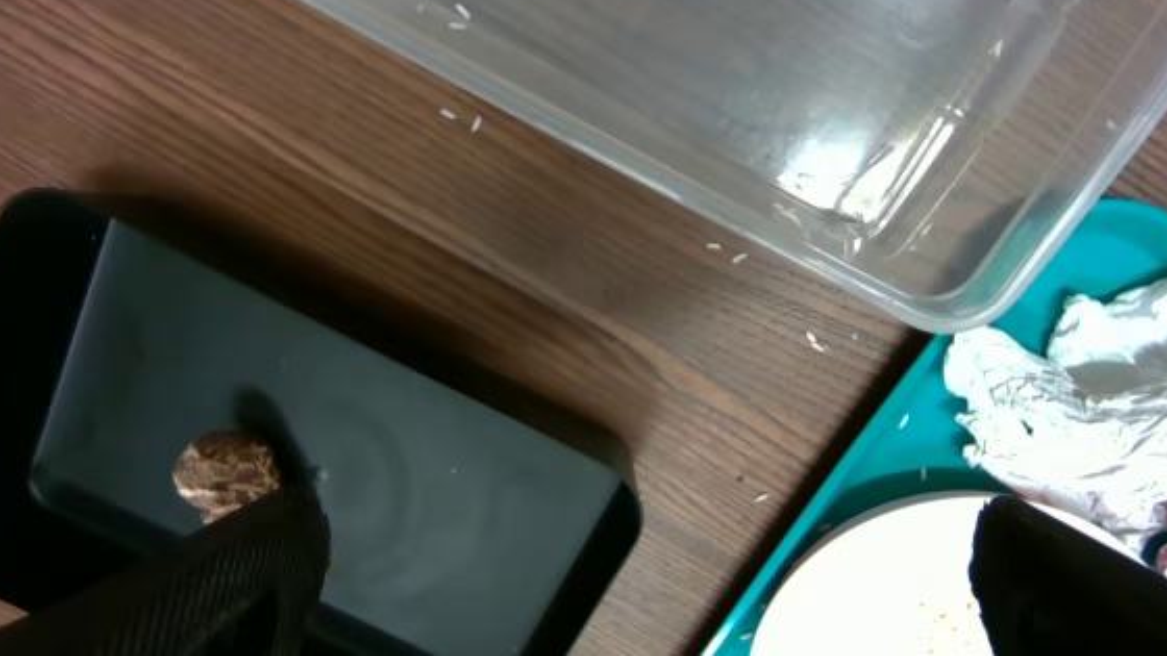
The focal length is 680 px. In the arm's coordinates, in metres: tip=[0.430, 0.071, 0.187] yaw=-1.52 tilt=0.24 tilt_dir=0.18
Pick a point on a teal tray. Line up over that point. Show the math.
Teal tray: pixel (1134, 242)
Spot straight below the gripper: (665, 265)
Gap right in the picture ≈ 0.186 m
Gap up in the picture ≈ 0.016 m
Picture right, in the arm's axes = (cos(yaw), sin(yaw)) = (cos(-1.52), sin(-1.52)) = (0.051, -0.999)
Picture up, in the arm's axes = (-sin(yaw), cos(yaw)) = (0.999, 0.051)
Move = gap right · picture right + gap up · picture up = 0.186 · (0.051, -0.999) + 0.016 · (0.999, 0.051) = (0.025, -0.185) m
New position = tip + move = (0.430, 0.071) + (0.025, -0.185) = (0.455, -0.114) m
Distance to move = √(0.025² + (-0.185)²) = 0.187 m
Lined up to begin with (within 0.02 m)? 0.187 ≥ 0.02, so no
